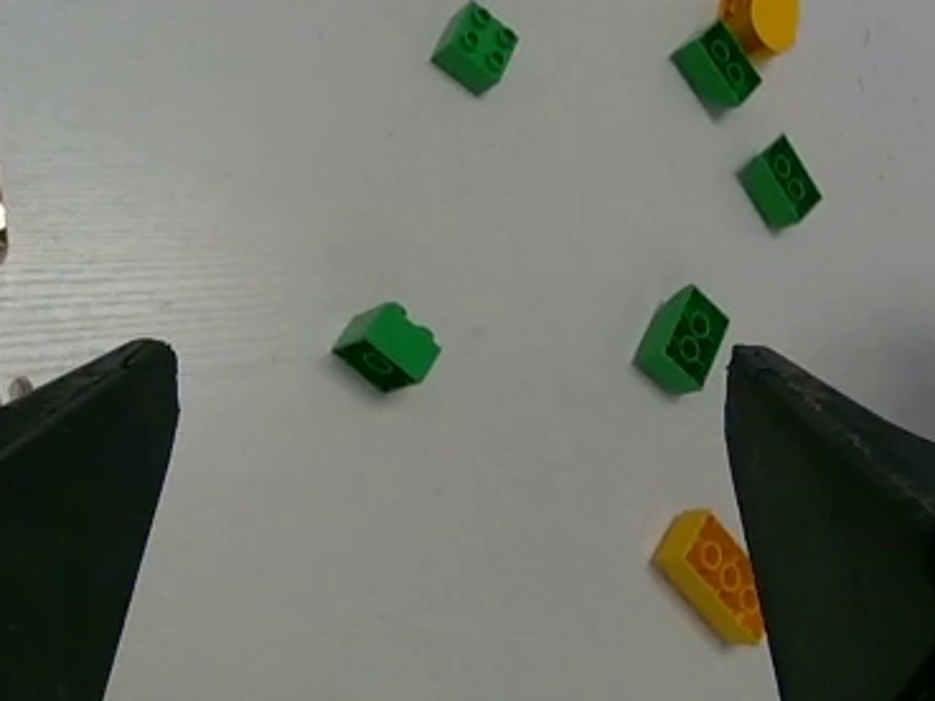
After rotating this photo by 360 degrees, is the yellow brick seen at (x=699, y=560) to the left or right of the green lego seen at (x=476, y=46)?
Right
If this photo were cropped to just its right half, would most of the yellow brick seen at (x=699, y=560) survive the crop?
Yes
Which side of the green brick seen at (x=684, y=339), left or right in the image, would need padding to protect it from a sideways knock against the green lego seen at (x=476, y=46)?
Left
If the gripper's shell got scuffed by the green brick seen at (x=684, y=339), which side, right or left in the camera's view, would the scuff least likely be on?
Left
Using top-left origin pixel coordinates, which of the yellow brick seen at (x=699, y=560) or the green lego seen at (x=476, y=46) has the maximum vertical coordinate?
The yellow brick
